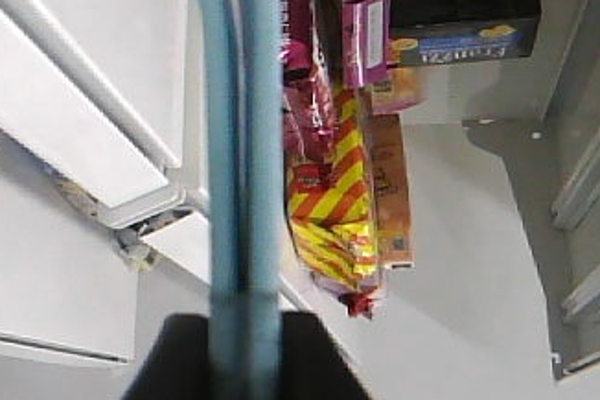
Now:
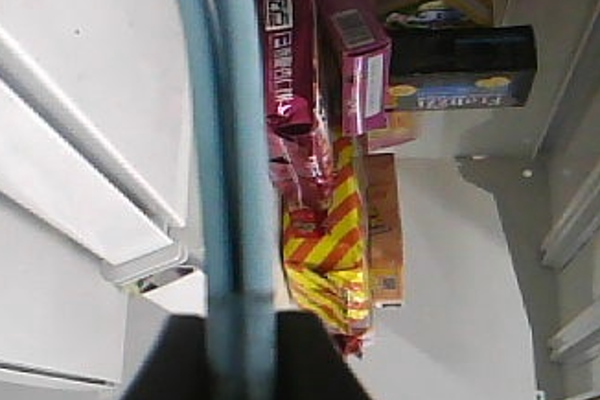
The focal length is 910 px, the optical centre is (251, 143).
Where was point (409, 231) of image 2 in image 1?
[416, 193]
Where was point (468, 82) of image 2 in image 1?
[471, 32]
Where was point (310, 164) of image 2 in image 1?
[311, 113]
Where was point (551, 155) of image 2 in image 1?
[560, 117]
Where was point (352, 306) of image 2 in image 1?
[360, 262]
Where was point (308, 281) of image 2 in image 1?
[313, 236]
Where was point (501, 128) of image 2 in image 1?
[508, 89]
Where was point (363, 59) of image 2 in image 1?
[362, 7]
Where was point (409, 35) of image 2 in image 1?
out of view
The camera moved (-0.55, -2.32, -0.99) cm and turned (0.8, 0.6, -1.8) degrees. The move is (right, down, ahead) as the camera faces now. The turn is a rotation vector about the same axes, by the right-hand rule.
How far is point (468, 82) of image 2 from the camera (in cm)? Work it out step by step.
Match in image 1: (471, 32)
Lens distortion: small
With the camera's turn undone = (471, 32) rotated by (-0.8, -0.6, 1.8) degrees = (464, 52)
Shift in y = 52 - 82 = -30 px
Pixels from centre = 52 - 143 = -91 px
Depth = (focal length · move down - pixels from centre · move ahead) / shift = (910 · (-2.32) - (-91) · (-0.99)) / (-30) = (-2111.2 - 90.09) / (-30) = -2201.29 / (-30) = 73.4 cm
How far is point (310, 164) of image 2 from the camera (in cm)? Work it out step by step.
Match in image 1: (311, 113)
Lens distortion: small
With the camera's turn undone = (311, 113) rotated by (-0.8, -0.6, 1.8) degrees = (302, 127)
Shift in y = 127 - 164 = -37 px
Pixels from centre = 127 - 143 = -16 px
Depth = (focal length · move down - pixels from centre · move ahead) / shift = (910 · (-2.32) - (-16) · (-0.99)) / (-37) = (-2111.2 - 15.84) / (-37) = -2127.04 / (-37) = 57.5 cm
